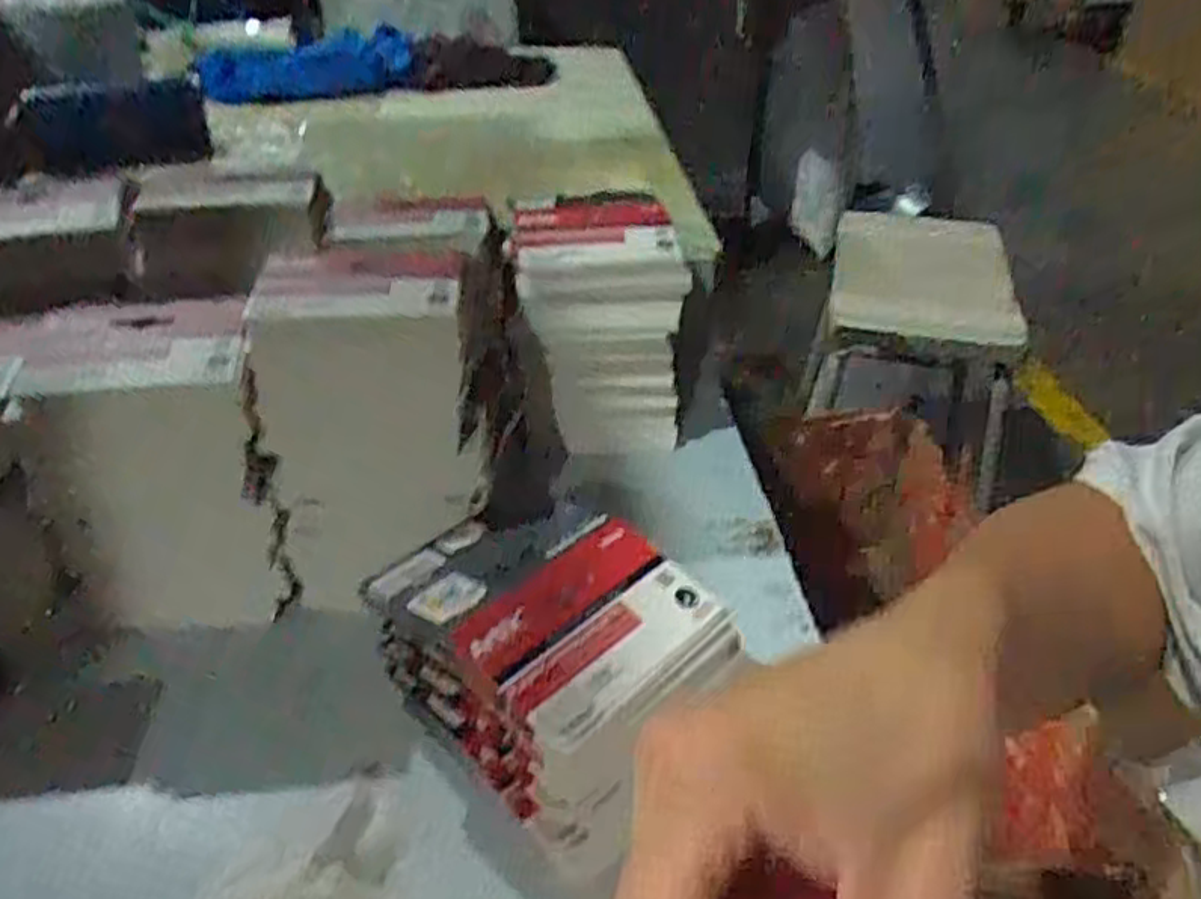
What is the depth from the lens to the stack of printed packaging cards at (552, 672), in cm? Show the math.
Opposite edges: (362, 583), (617, 864)
True size across the view ~ 16.9 cm
Size in pixels = sqrt((617 - 362)**2 + (864 - 583)**2) = 379 px
Focal length ~ 920 px
Distance from the camera = focal length * true size / size in pixels = 920 * 16.9 / 379 = 41.0 cm
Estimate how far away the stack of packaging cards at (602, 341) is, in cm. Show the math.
Opposite edges: (602, 202), (602, 454)
True size across the view ~ 16.8 cm
Size in pixels = 454 - 202 = 252 px
Distance from the camera = focal length * true size / size in pixels = 920 * 16.8 / 252 = 61.3 cm
